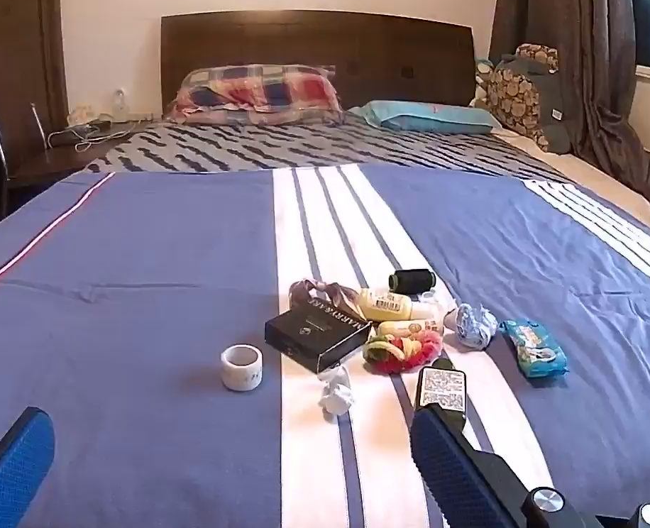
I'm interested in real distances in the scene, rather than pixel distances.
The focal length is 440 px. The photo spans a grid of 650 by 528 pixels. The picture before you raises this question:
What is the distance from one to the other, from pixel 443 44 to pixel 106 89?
1661 millimetres

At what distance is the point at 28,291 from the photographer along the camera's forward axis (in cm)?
44.9

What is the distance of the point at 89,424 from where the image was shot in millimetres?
288

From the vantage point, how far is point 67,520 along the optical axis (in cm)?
21.2

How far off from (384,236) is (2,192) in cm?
142.2

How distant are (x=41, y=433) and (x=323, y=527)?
211 millimetres

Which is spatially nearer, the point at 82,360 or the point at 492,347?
the point at 82,360

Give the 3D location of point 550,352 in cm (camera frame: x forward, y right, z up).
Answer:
(37.0, 21.7, -7.8)

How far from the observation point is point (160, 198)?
0.78 m

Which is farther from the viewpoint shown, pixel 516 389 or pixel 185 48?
pixel 185 48

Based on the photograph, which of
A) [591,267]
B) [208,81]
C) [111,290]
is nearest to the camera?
[111,290]

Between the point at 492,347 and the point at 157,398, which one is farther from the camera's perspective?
the point at 492,347

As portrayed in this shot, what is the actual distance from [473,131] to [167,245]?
57.20 inches

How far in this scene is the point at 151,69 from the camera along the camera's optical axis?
1841 millimetres

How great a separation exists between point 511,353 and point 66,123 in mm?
2225

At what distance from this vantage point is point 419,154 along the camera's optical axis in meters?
1.24

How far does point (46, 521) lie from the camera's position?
8.11 inches

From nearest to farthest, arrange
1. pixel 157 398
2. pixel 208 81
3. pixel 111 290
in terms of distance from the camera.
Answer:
1. pixel 157 398
2. pixel 111 290
3. pixel 208 81

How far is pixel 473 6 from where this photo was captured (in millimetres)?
1835

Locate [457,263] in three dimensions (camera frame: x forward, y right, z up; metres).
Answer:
(0.577, 0.181, 0.002)

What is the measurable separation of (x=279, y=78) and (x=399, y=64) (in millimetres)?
656

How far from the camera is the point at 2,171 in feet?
4.08

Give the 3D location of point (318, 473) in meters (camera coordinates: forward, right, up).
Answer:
(0.274, 0.000, -0.141)
